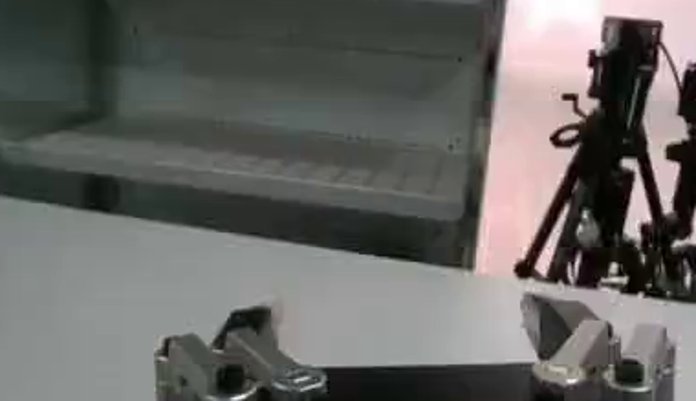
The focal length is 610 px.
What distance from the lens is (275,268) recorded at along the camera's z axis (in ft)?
1.918

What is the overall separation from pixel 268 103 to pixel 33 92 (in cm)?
48.9

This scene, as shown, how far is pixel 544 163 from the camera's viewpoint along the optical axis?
1345mm

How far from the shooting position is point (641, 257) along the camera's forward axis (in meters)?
1.079

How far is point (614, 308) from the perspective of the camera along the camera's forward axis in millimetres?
537

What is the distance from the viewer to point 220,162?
119.5 cm

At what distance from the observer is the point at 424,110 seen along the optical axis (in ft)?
4.465

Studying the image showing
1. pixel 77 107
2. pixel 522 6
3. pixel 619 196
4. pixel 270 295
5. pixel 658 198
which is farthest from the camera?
pixel 77 107

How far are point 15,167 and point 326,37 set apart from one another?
0.703 m

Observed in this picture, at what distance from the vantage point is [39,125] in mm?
1343

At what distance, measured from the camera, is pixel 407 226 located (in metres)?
1.398

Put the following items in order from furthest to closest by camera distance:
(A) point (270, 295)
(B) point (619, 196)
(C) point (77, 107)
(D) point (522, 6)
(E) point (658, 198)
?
(C) point (77, 107), (D) point (522, 6), (E) point (658, 198), (B) point (619, 196), (A) point (270, 295)

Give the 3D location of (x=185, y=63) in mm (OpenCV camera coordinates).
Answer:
(-383, -328, 1471)

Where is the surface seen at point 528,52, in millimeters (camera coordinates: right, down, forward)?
(397, -326, 1297)

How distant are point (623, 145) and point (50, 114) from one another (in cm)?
117.8

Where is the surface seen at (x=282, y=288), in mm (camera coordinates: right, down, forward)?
(-56, 77, 546)

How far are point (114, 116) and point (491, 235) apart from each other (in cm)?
95.4

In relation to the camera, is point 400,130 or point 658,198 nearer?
point 658,198

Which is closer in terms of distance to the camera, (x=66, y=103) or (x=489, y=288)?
(x=489, y=288)

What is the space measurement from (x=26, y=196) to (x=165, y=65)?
16.84 inches

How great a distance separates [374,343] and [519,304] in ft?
0.500

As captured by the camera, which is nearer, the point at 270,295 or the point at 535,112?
the point at 270,295

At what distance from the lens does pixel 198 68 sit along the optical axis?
1.467 metres
